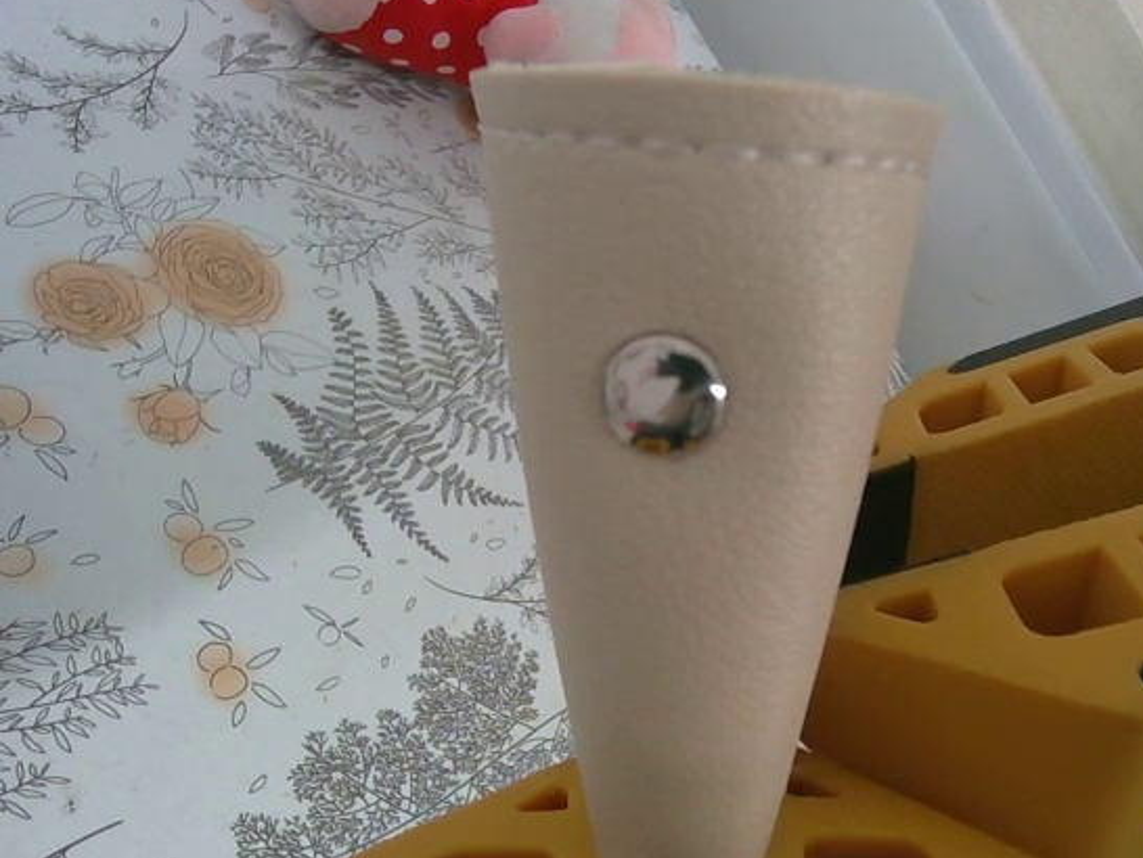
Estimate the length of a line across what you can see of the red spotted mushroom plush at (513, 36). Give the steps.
True size ≈ 15.5 cm
Opposite edges: (329, 36), (675, 36)
Size in the image = 675 − 329 = 346 px
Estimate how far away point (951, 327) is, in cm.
70.2
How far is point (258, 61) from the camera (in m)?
0.316
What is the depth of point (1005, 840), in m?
0.071
